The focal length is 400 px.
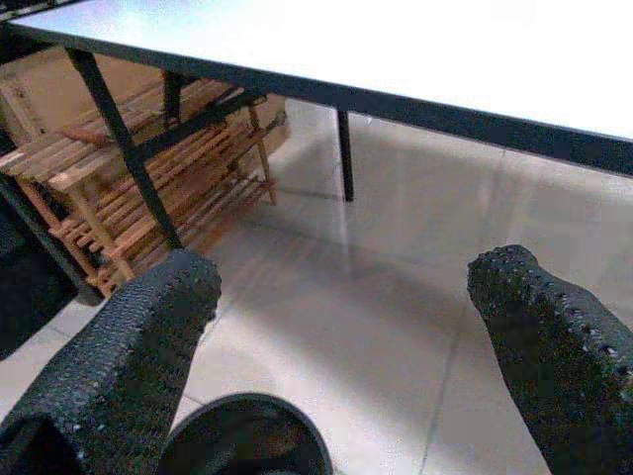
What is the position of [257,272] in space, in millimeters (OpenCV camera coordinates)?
(-162, 102, 1093)

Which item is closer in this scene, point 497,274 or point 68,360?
point 68,360

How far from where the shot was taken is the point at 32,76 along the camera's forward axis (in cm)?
88.4

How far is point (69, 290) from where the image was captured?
42.13 inches

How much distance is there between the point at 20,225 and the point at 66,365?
109.5 centimetres

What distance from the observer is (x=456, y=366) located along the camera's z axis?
0.833 meters

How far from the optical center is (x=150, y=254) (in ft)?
3.590

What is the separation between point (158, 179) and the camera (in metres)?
1.037

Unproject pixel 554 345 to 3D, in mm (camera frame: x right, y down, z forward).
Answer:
(41, 19, 70)

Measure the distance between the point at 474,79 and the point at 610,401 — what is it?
0.210 meters

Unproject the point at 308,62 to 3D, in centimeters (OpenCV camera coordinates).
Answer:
(-0.7, -12.0, 28.1)

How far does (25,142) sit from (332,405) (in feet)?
2.876

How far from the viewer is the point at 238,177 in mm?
1307

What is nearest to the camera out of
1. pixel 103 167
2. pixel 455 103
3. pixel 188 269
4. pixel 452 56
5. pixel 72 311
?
pixel 188 269

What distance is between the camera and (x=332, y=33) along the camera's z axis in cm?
32.2

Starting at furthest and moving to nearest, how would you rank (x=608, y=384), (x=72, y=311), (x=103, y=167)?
(x=72, y=311) → (x=103, y=167) → (x=608, y=384)

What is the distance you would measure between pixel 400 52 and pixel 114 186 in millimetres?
959

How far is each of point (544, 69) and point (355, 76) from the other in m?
0.108

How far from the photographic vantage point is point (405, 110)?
22.7 centimetres

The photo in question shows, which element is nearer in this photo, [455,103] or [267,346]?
[455,103]

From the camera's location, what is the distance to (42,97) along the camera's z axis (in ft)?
2.975

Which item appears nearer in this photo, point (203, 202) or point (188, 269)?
point (188, 269)

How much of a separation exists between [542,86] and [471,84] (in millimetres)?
36
